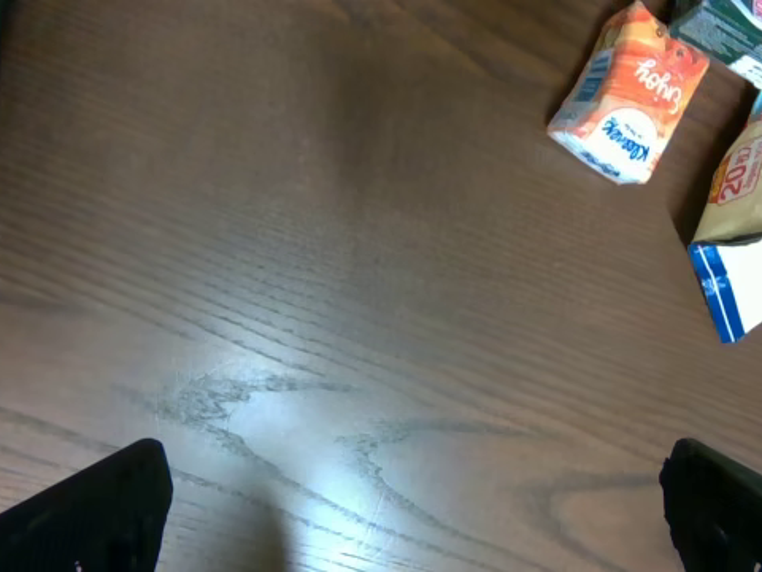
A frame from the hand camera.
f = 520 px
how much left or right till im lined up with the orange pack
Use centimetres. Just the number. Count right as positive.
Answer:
9.8
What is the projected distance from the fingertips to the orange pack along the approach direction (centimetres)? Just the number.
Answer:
18.6
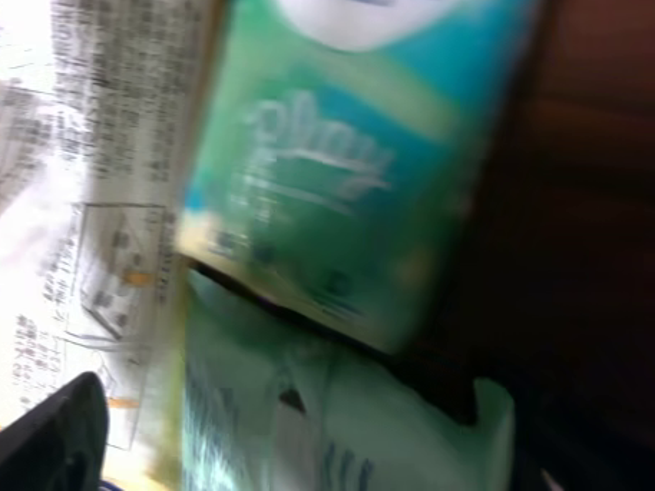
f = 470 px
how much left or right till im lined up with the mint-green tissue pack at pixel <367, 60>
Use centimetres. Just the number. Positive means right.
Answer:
1.5
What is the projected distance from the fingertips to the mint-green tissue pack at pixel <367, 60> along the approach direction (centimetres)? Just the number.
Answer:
0.6
